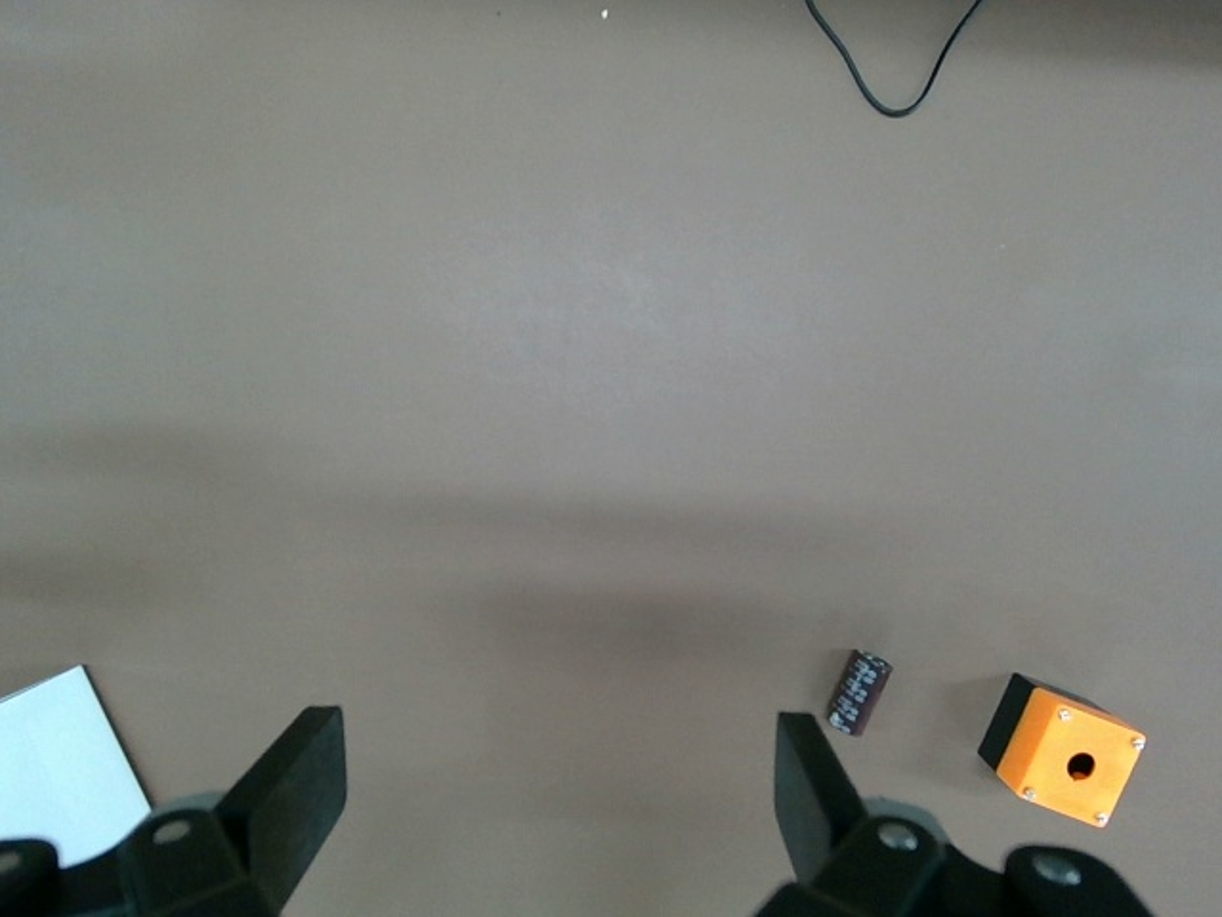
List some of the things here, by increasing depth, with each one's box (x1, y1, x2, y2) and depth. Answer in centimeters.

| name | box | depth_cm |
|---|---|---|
| orange and black box | [978, 674, 1146, 827] | 54.5 |
| white rectangular board | [0, 667, 149, 867] | 55.3 |
| black cylindrical capacitor | [829, 650, 892, 736] | 57.6 |

